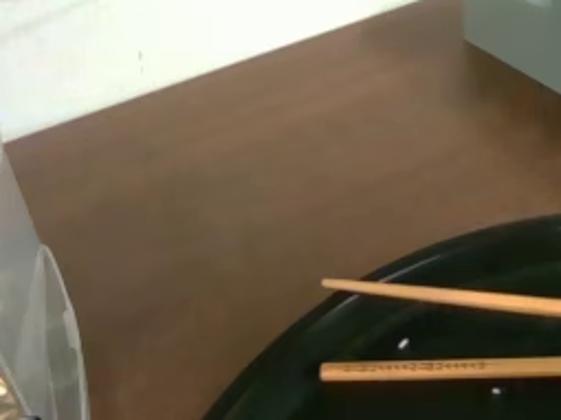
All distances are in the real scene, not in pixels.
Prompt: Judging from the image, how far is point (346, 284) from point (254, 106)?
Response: Around 272 mm

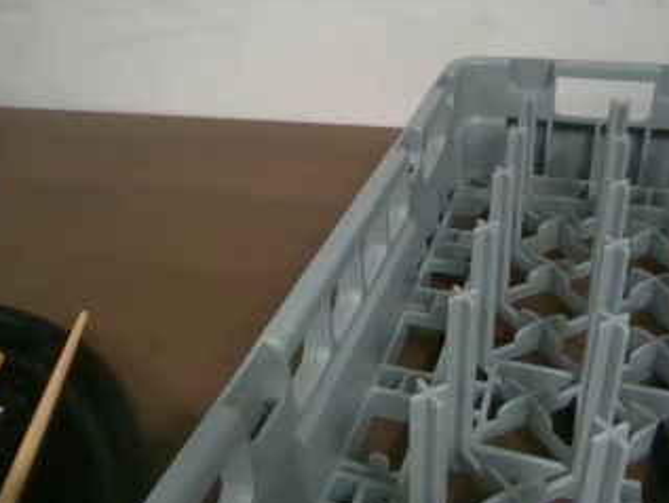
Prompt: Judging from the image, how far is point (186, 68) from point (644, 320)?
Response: Around 490 mm

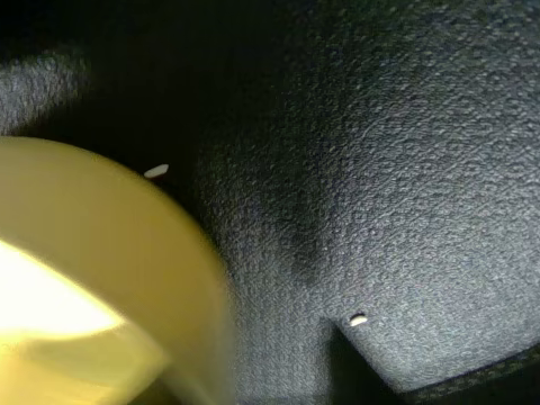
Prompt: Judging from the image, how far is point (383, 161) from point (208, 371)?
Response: Around 69 mm

